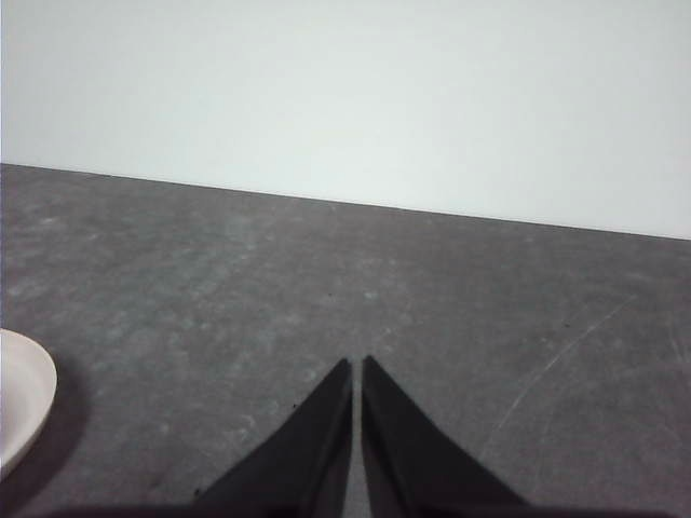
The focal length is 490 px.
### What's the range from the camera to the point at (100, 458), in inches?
11.3 in from the camera.

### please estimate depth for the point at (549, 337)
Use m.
That's 0.443 m.

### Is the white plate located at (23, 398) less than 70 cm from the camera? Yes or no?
Yes

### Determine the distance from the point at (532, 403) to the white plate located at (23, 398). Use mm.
Best guess: 346 mm.

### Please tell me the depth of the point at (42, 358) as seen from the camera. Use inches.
I'd estimate 13.0 in.

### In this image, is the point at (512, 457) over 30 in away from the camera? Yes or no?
No

